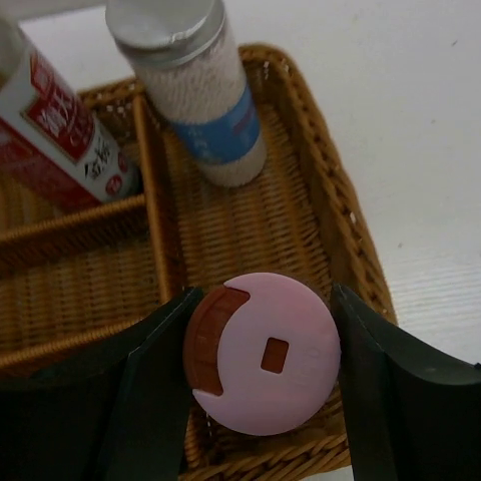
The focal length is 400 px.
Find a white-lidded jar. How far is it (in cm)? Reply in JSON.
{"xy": [176, 44], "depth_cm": 18.6}
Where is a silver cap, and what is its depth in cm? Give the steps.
Location: (159, 32)
Opposite edges: (111, 33), (218, 33)
Size in pixels = 218 - 111 = 107 px
Real size: about 5.1 cm
Depth = focal length * real size / size in pixels = 400 * 5.1 / 107 = 19.1 cm
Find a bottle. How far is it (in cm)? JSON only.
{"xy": [28, 124], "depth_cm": 19.7}
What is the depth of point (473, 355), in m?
0.269
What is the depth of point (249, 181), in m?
0.321
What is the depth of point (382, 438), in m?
0.075
